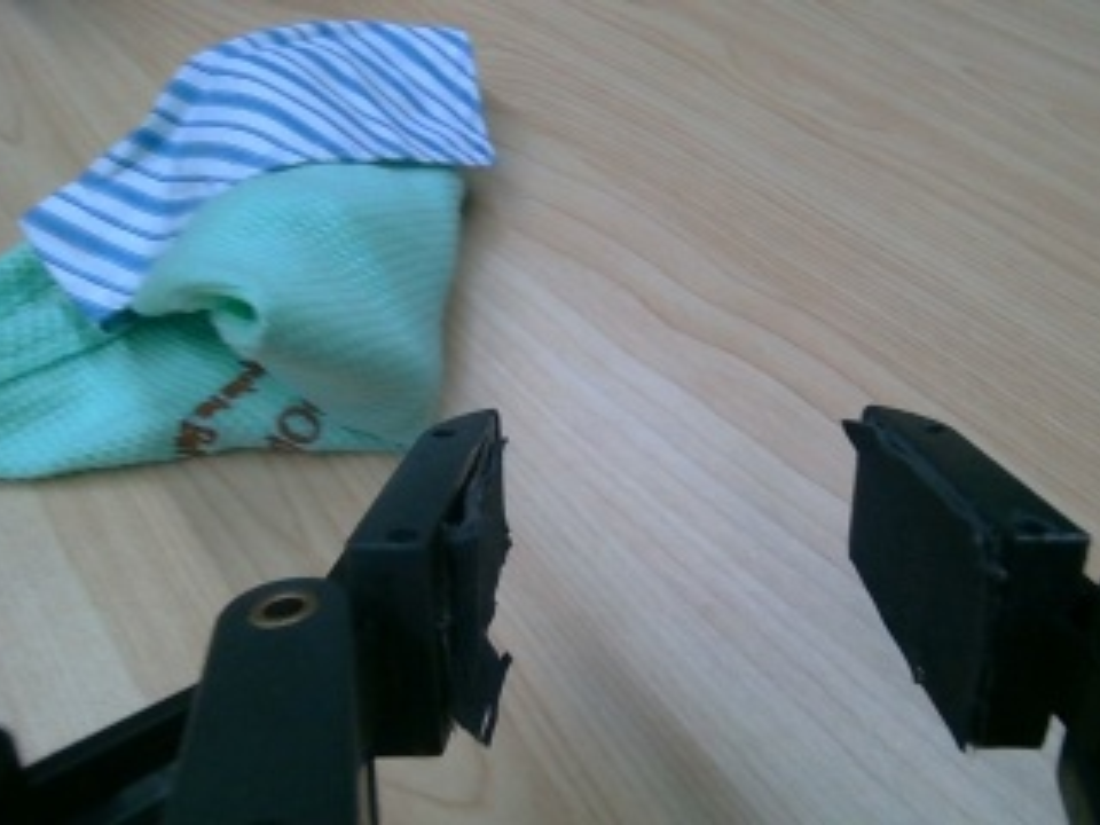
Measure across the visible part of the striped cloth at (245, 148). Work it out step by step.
Physical span ≈ 13.1 cm
Edge pixels: (30, 236), (469, 57)
Span in the image = √((469 − 30)² + (236 − 57)²) = 474 px
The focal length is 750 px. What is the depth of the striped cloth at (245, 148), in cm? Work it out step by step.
Distance = focal length × physical span ÷ span in the image = 750 × 13.1 ÷ 474 = 20.7 cm
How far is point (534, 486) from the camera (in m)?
0.173
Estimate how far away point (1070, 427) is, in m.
0.188
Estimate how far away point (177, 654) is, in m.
0.148
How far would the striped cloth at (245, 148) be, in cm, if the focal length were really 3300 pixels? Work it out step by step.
Distance = focal length × physical span ÷ span in the image = 3300 × 13.1 ÷ 474 = 91.2 cm
